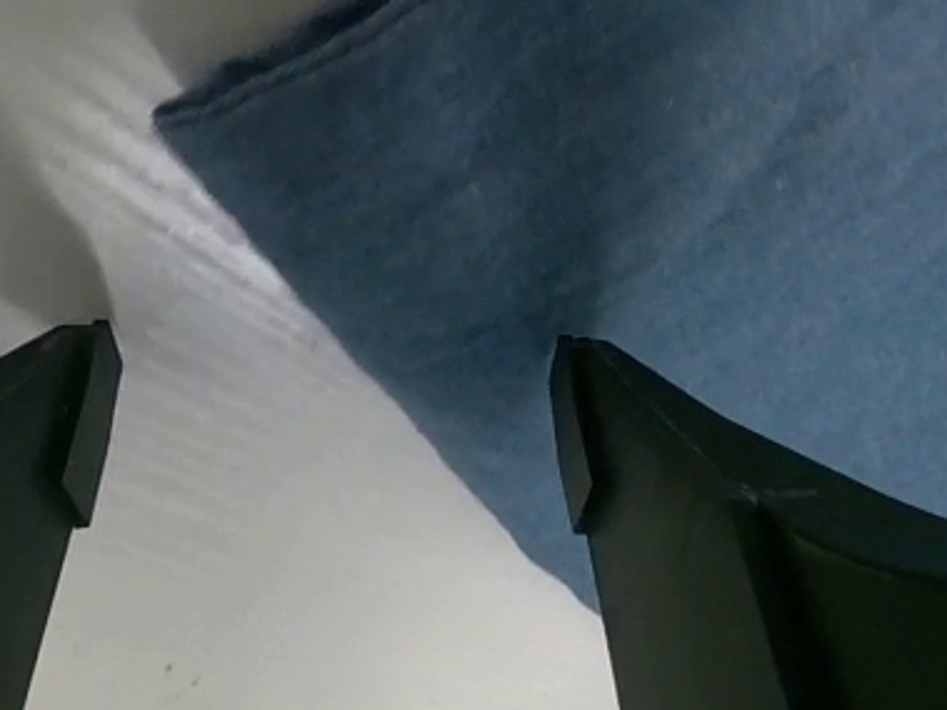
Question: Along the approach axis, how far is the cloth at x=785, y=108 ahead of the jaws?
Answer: About 3 cm, forward only.

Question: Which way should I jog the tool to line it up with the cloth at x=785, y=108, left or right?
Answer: Right, that's it.

